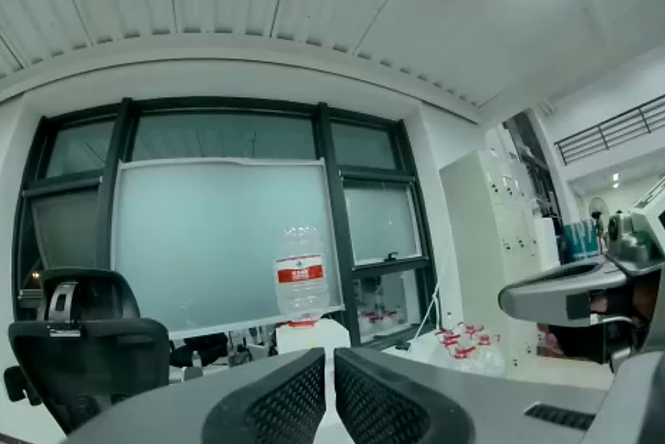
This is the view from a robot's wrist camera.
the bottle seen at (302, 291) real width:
19.8cm
